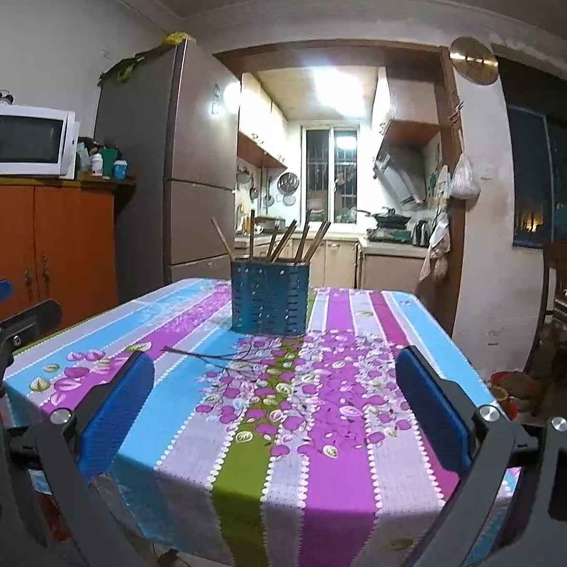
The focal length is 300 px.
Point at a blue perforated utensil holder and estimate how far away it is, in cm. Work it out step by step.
Location: (269, 295)
Edges: (232, 295), (306, 300)
Size in pixels = √((306 - 232)² + (300 - 295)²) = 74 px
Physical size ≈ 13.9 cm
Depth = focal length × physical size / size in pixels = 300 × 13.9 / 74 = 56.4 cm
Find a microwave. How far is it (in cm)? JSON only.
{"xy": [47, 129], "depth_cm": 69.1}
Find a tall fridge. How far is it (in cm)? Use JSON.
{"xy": [170, 119], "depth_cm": 106.5}
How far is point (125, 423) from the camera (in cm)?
8.7
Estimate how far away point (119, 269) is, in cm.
125.5
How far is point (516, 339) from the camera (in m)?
1.397
